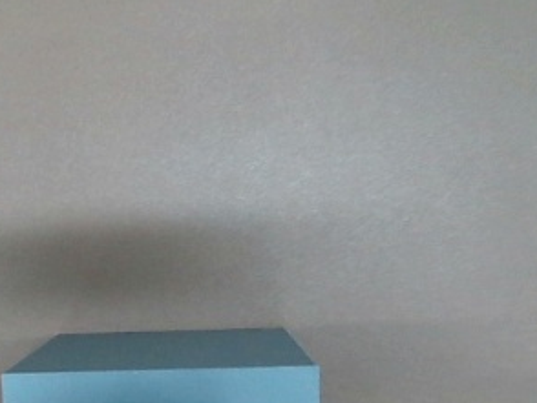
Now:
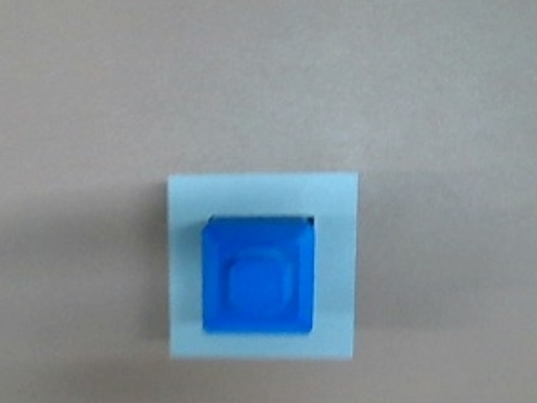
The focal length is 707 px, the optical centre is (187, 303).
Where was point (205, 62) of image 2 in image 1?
[79, 174]
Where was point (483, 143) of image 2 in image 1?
[481, 283]
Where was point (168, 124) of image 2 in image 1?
[27, 264]
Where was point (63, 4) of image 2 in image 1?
out of view
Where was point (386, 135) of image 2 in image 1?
[345, 275]
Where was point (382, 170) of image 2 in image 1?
[342, 325]
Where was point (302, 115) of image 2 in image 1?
[223, 249]
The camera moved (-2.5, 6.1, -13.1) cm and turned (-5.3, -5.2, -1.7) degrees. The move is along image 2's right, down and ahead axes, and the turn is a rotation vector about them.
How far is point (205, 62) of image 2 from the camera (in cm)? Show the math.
Match in image 1: (79, 174)
Lens distortion: small
With the camera's turn undone = (79, 174) rotated by (5.3, 5.2, 1.7) degrees = (147, 104)
Disparity in x = 147 - 205 = -58 px
Pixels from centre = 147 - 187 = -40 px
Depth = (focal length * move right - pixels from centre * move ahead) / disparity = (707 * (-2.5) - (-40) * (-13.1)) / (-58) = (-1767.5 - 524) / (-58) = -2291.5 / (-58) = 39.5 cm
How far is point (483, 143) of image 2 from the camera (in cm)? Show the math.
Match in image 1: (481, 283)
Lens distortion: small
With the camera's turn undone = (481, 283) rotated by (5.3, 5.2, 1.7) degrees = (563, 225)
Disparity in y = 225 - 143 = 82 px
Pixels from centre = 225 - 303 = -78 px
Depth = (focal length * move down - pixels from centre * move ahead) / disparity = (707 * 6.1 - (-78) * (-13.1)) / 82 = (4312.7 - 1021.8) / 82 = 3290.9 / 82 = 40.1 cm
